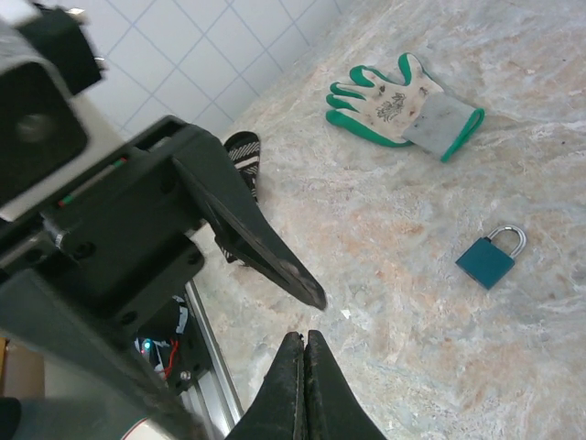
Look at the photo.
<question>The blue padlock would linger in the frame longest under a pan in which direction, right or left?</question>
<answer>Right.</answer>
<question>If you removed whichever of the glove or the blue padlock is further left in the image, which would remain?</question>
<answer>The blue padlock.</answer>
<question>In pixel coordinates where y counts downward from the top row, which of the glove or the blue padlock has the smaller y value?</question>
<answer>The glove.</answer>
